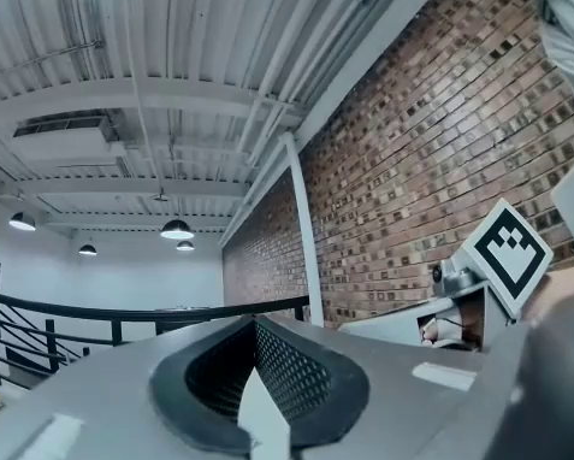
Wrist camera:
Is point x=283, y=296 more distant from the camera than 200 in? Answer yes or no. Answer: no
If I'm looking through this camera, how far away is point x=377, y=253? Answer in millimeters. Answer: 1086
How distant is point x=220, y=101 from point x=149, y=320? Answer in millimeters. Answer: 1902
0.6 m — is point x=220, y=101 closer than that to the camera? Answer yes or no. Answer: no
